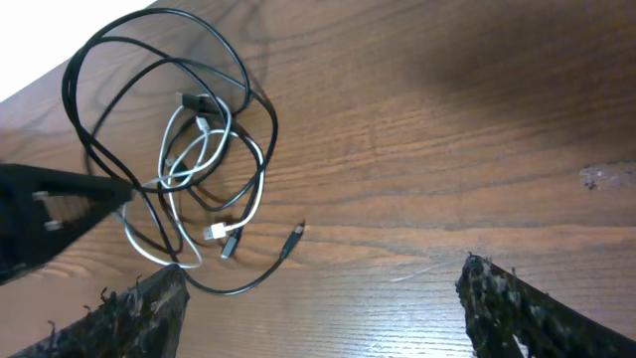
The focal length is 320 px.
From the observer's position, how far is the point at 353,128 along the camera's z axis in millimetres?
273

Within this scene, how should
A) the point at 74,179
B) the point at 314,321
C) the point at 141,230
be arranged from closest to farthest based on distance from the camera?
the point at 74,179
the point at 314,321
the point at 141,230

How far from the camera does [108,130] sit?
1.483 feet

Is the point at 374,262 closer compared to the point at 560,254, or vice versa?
the point at 560,254

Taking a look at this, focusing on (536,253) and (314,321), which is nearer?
(536,253)

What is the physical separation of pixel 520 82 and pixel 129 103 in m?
0.45

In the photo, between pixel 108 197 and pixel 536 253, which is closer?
pixel 536 253

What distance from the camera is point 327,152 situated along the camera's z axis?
0.927 feet

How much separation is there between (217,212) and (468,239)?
0.24 m

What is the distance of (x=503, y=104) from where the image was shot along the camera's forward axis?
22.0cm

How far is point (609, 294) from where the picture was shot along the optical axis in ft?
0.61

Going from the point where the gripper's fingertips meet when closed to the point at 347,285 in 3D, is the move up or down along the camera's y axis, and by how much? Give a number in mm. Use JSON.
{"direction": "down", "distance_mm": 53}

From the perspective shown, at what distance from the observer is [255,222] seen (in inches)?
12.32

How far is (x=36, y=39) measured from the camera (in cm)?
48.2

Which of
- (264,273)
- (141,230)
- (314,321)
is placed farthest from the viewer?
(141,230)

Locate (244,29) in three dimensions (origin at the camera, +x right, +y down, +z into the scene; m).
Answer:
(-0.075, -0.158, 0.343)

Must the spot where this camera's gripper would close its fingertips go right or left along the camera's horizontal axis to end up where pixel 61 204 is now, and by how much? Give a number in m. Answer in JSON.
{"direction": "left", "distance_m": 0.171}

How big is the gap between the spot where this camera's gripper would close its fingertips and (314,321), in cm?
19.9

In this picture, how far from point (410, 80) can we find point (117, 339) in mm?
246

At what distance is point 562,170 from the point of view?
0.20m

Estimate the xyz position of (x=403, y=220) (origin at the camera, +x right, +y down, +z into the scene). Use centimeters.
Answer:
(6.8, 3.2, 24.5)

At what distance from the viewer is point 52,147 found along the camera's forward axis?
0.53 m

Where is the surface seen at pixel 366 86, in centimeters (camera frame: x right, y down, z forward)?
(4.3, -7.7, 27.1)

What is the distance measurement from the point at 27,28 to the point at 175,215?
1.215 feet

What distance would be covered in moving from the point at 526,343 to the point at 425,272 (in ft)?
0.60

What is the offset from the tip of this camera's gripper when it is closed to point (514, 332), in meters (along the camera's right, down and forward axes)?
(0.041, -0.003, -0.030)

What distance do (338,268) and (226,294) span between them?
5.03 inches
